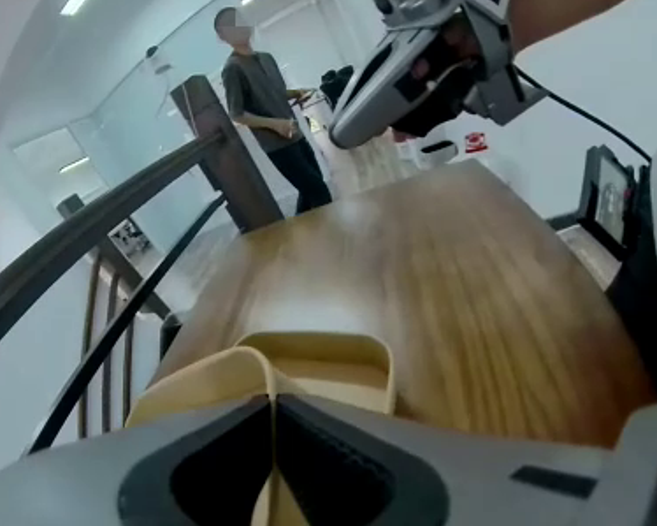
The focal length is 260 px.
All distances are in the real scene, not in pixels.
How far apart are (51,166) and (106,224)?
392.8 centimetres

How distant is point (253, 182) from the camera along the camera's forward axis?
128.1 centimetres

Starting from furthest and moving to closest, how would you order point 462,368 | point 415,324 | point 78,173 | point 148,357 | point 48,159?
point 78,173
point 48,159
point 148,357
point 415,324
point 462,368

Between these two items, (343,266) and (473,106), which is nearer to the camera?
(473,106)

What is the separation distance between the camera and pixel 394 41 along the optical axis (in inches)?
6.77

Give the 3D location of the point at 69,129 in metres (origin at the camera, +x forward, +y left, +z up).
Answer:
(2.353, 3.483, 1.933)

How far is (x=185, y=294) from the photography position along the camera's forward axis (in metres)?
2.623

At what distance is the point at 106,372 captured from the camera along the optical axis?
1487 mm

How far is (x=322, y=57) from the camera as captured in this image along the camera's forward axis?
383.9 centimetres

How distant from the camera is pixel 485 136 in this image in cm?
120.9

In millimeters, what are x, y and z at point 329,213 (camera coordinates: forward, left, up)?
(587, -3, 109)

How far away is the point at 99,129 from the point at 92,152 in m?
0.462

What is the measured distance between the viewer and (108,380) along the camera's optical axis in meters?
1.476

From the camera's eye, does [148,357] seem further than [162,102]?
No

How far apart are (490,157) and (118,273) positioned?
8.683 feet

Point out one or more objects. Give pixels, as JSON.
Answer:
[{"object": "pinched wall", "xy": [239, 380]}]

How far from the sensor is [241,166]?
47.51 inches

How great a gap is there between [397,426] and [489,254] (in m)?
0.310
